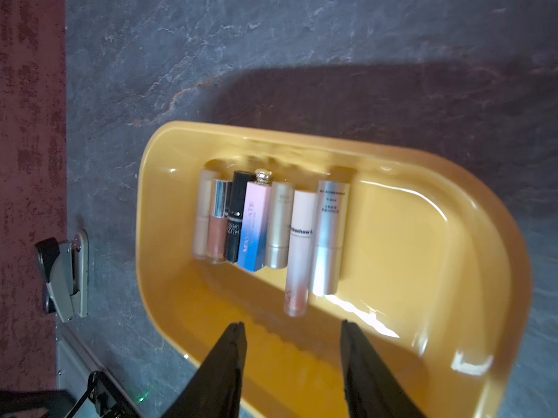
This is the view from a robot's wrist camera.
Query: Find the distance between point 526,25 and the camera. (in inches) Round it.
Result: 5 inches
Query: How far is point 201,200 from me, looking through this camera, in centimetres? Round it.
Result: 23 centimetres
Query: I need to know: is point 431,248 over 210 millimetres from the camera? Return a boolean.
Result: false
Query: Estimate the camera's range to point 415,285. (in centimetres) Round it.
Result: 15 centimetres
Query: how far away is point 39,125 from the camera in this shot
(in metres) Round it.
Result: 0.46 metres
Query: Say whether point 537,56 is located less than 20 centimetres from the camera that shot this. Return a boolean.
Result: true
